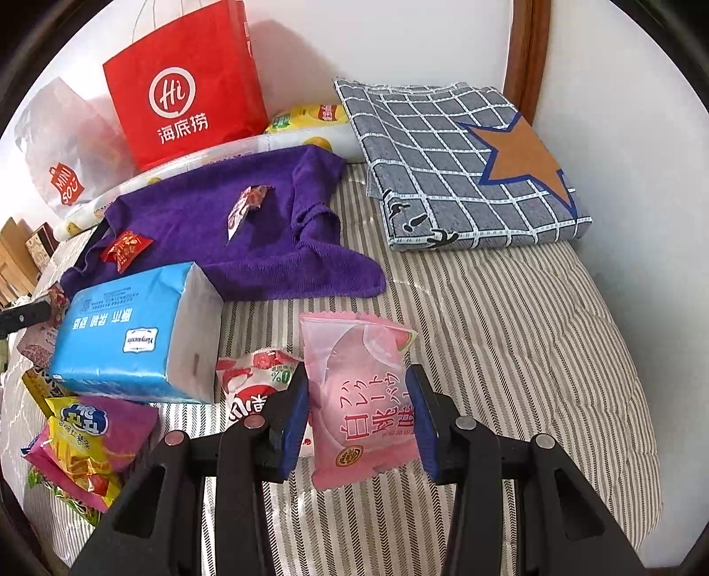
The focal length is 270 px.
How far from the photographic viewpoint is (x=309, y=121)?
0.345 meters

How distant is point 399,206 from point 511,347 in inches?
5.52

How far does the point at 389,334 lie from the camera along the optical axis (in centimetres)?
10.7

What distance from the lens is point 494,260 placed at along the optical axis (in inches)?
9.01

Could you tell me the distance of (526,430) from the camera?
0.461ft

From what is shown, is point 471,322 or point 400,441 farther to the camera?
point 471,322

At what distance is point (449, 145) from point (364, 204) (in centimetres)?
13.3

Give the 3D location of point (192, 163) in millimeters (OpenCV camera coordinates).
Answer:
(-229, -188, 286)

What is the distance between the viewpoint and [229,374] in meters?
0.150

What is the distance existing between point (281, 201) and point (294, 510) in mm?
275

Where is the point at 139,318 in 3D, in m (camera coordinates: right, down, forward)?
(-0.133, 0.011, 0.125)

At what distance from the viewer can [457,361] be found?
173mm

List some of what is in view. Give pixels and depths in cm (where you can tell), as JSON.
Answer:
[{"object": "lychee packet", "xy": [253, 376], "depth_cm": 14.7}, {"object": "pale pink snack packet", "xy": [350, 346], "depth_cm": 10.4}, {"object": "blue tissue pack", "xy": [132, 328], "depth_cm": 12.1}, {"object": "purple-yellow bag", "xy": [89, 439]}, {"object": "folded checked cloth", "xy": [465, 154], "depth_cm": 27.3}]

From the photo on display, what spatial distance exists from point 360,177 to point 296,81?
25.1 cm

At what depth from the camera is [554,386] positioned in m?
0.158

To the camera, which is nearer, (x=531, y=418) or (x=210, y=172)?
(x=531, y=418)

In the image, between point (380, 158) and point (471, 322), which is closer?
point (471, 322)

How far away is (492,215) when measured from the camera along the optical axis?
22.8 cm
